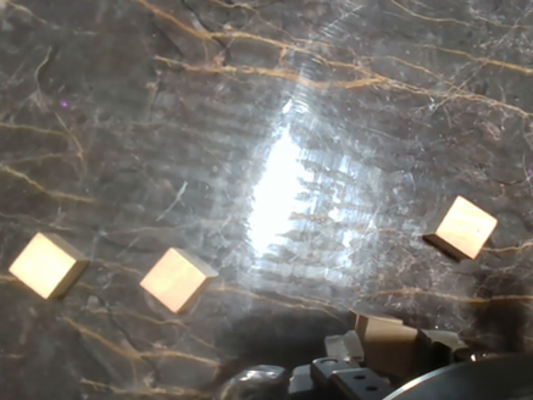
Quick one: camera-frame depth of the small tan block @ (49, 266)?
The depth is 0.224 metres.

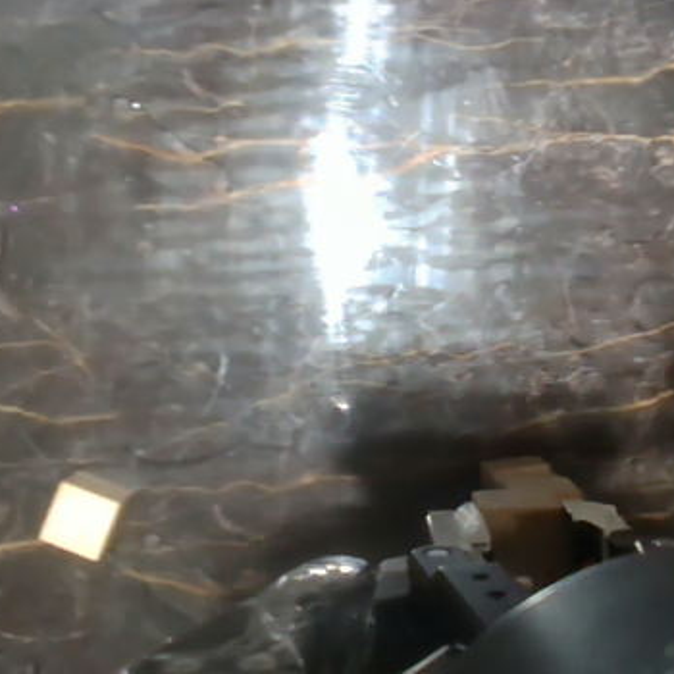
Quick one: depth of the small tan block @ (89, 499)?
The depth is 0.274 metres.

